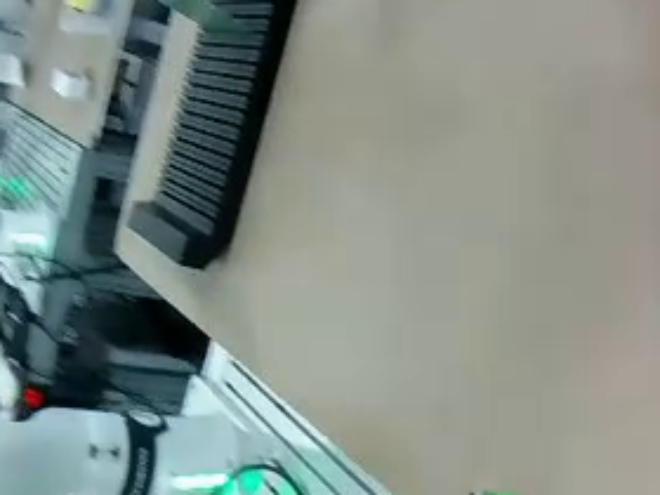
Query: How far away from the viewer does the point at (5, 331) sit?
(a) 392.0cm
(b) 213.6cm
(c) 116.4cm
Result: (b) 213.6cm
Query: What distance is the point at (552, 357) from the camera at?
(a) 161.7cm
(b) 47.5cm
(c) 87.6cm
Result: (b) 47.5cm
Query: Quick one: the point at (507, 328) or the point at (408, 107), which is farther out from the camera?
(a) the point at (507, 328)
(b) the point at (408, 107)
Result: (b) the point at (408, 107)
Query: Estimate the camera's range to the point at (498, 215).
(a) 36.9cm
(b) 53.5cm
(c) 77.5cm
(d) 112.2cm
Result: (b) 53.5cm
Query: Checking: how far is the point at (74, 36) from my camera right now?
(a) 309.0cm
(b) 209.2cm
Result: (b) 209.2cm
